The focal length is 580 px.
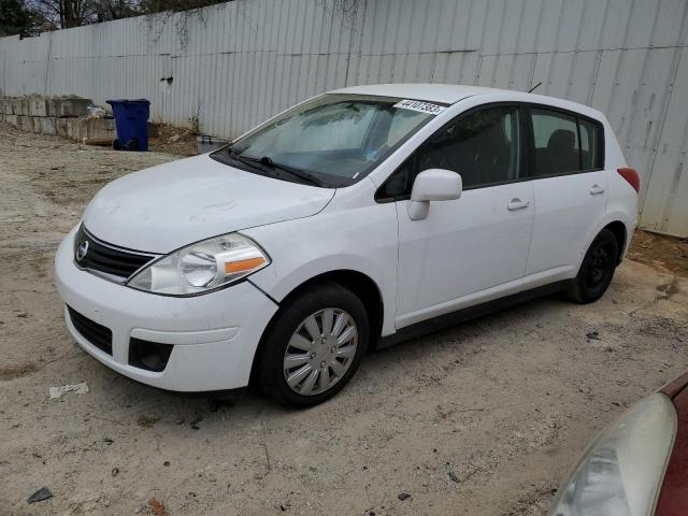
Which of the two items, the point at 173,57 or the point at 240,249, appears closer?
the point at 240,249

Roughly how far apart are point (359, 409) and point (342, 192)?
114cm

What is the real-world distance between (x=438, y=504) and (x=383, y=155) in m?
1.77

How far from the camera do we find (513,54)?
7.55 m

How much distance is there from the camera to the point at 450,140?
3393mm

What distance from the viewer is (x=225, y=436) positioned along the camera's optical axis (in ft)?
9.08

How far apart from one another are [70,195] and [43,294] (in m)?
3.68

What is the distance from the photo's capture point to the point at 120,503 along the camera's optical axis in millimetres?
2324

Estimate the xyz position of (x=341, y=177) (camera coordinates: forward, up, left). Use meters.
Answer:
(3.08, 0.43, 0.01)

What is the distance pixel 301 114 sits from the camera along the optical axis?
4.02 meters

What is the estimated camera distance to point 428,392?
3279mm

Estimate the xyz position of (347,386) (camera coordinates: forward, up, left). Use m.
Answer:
(3.27, -0.73, -0.02)

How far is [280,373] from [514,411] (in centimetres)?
133

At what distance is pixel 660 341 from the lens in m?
4.24

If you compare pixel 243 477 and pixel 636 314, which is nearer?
pixel 243 477

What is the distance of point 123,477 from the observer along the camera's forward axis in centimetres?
246

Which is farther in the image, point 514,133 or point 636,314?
point 636,314

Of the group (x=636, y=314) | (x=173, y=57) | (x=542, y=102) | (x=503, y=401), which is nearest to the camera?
(x=503, y=401)

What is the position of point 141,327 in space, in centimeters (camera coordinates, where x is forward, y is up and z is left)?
(250, -30, 88)

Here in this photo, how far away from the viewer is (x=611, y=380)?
11.8 feet

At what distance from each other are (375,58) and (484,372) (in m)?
7.11

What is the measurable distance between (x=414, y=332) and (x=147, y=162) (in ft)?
27.6

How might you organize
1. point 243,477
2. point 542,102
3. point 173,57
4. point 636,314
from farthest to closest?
1. point 173,57
2. point 636,314
3. point 542,102
4. point 243,477
